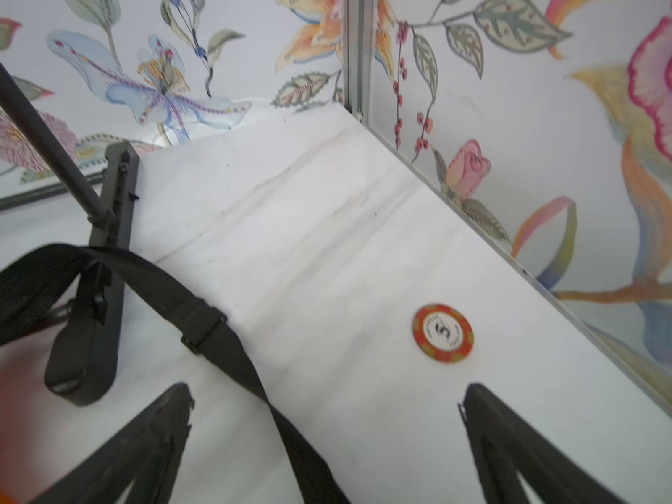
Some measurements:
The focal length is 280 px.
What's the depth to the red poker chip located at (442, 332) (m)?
0.202 meters
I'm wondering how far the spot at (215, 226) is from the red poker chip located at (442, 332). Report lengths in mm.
225 millimeters
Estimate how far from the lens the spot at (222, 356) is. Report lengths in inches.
7.6 inches
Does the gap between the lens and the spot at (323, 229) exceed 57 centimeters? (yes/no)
no
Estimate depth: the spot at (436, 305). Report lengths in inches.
8.5 inches
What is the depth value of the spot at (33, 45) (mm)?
311 millimeters
